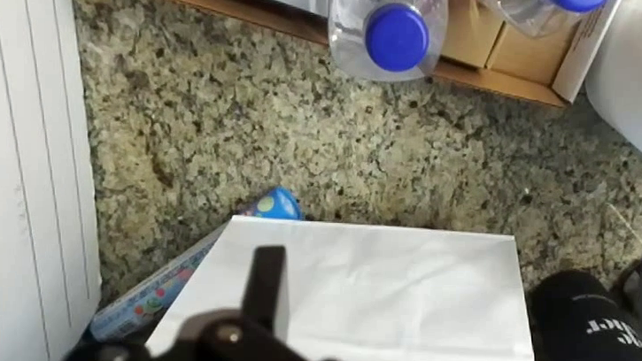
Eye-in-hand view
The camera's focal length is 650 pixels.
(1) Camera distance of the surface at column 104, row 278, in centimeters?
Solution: 60.3 cm.
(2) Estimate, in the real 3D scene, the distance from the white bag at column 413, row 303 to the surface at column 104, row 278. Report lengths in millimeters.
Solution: 315 mm.
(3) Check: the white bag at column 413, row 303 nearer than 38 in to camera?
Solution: Yes.
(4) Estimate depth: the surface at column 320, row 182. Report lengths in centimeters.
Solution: 56.3 cm.
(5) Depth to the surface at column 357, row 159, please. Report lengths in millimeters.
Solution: 554 mm.
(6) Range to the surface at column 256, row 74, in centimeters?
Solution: 52.6 cm.
